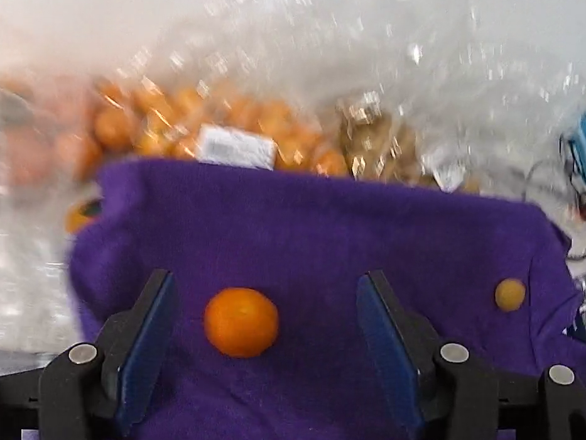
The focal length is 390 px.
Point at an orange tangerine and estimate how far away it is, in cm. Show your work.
Position in the image: (240, 322)
Edges: (203, 323), (279, 323)
Apparent span = 279 - 203 = 76 px
Real span: about 4.1 cm
Distance from the camera = focal length * real span / apparent span = 390 * 4.1 / 76 = 21.0 cm
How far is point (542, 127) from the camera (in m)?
0.34
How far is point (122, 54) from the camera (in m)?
0.33
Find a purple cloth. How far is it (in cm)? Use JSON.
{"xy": [306, 246], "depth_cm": 26.1}
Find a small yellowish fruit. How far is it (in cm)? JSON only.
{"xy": [509, 295], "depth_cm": 22.9}
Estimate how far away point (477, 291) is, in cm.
24.7
